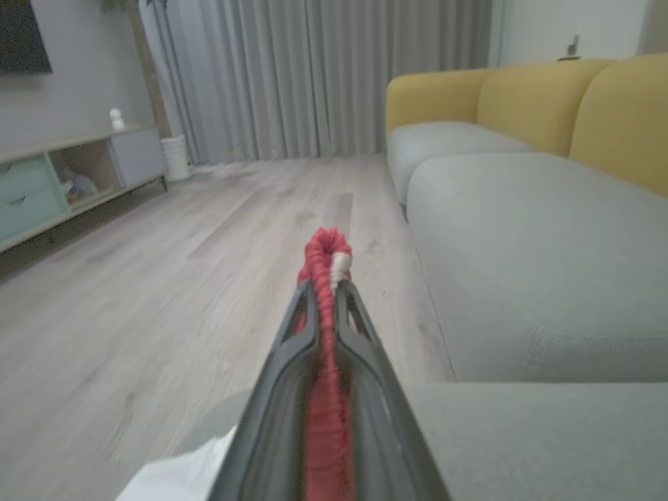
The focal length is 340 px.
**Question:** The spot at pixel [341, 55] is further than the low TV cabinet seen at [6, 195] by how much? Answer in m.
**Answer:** 1.75

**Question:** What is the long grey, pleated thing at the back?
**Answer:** A curtain.

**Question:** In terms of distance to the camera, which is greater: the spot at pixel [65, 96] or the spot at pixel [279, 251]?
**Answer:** spot at pixel [65, 96]

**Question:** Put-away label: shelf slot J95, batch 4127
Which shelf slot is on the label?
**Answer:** J95

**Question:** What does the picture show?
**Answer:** A gripper holding a red braided item in a living room with a yellow and grey sofa, a low cabinet and grey curtains.

